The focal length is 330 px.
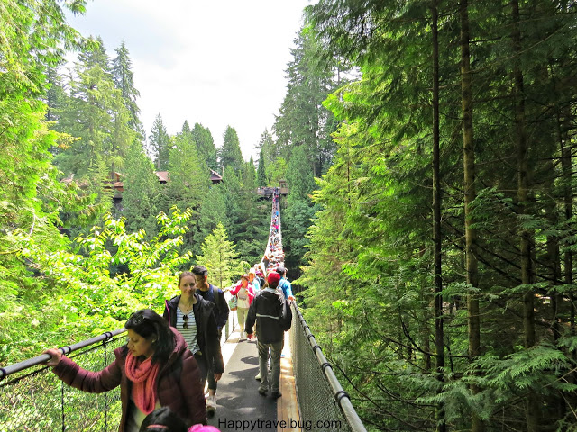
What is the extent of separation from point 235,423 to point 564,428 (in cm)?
274

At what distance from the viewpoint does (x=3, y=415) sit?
8.93 ft

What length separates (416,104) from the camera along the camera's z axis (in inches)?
139

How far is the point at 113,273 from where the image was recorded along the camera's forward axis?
3400cm

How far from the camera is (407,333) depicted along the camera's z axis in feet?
10.5

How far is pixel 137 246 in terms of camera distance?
17.9ft

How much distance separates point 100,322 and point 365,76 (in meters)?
5.00

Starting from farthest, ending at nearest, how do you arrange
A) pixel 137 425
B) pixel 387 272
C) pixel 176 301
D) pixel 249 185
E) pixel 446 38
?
pixel 249 185, pixel 387 272, pixel 446 38, pixel 176 301, pixel 137 425

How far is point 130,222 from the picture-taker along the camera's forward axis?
3189 cm

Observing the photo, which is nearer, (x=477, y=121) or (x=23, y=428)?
(x=23, y=428)

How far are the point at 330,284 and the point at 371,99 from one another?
7822 millimetres

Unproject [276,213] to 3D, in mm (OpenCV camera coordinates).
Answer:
(-1380, -256, 37250)

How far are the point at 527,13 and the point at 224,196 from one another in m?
35.1

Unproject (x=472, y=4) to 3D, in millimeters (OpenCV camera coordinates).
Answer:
(1657, -1901, 2953)

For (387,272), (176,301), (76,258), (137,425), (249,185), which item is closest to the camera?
(137,425)

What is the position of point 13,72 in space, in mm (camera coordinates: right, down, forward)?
(-4012, -2095, 4785)

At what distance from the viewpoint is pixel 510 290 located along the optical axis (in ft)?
8.03

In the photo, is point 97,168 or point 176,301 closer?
point 176,301

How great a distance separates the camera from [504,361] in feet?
7.14

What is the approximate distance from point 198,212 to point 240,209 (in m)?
5.88

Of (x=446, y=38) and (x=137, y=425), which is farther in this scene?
(x=446, y=38)

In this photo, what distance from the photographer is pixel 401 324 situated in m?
3.23

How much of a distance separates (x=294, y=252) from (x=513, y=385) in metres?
30.3
